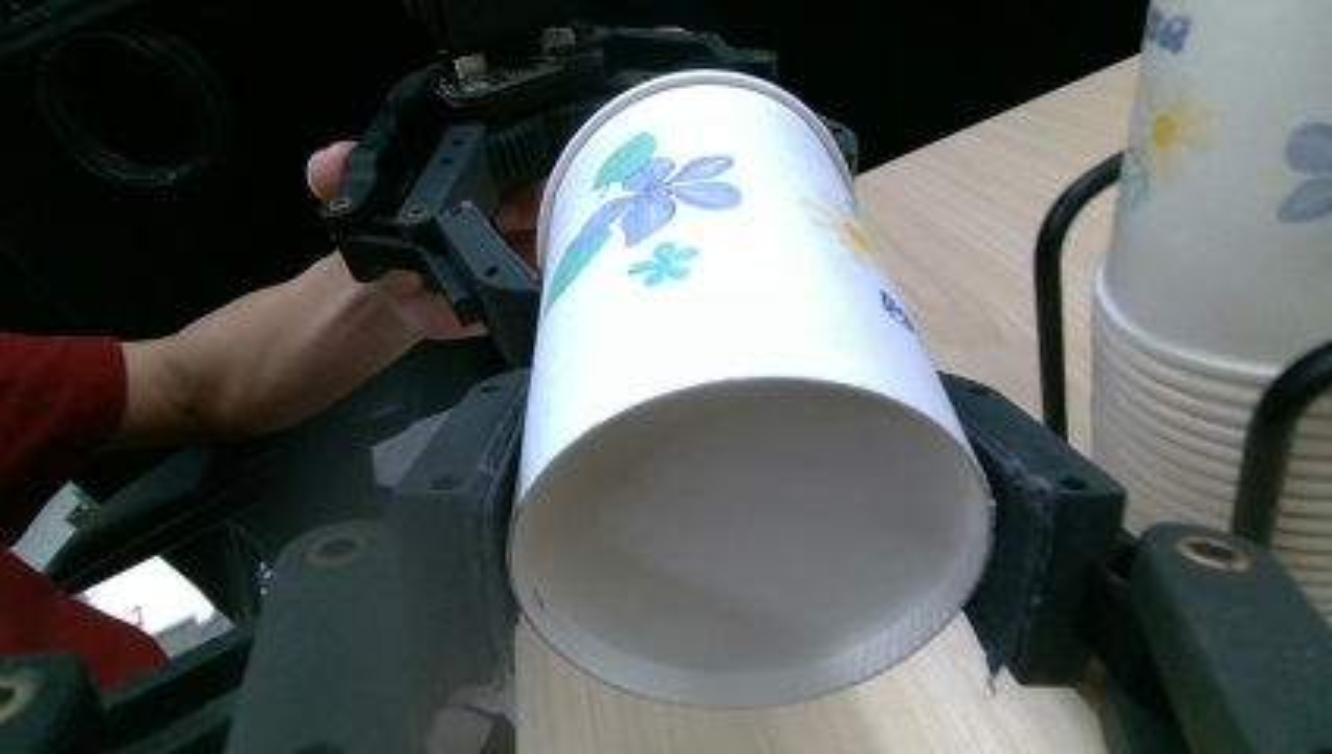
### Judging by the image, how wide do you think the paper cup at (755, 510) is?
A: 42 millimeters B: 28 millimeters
A

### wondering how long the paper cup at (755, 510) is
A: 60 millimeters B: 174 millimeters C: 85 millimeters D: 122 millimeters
C

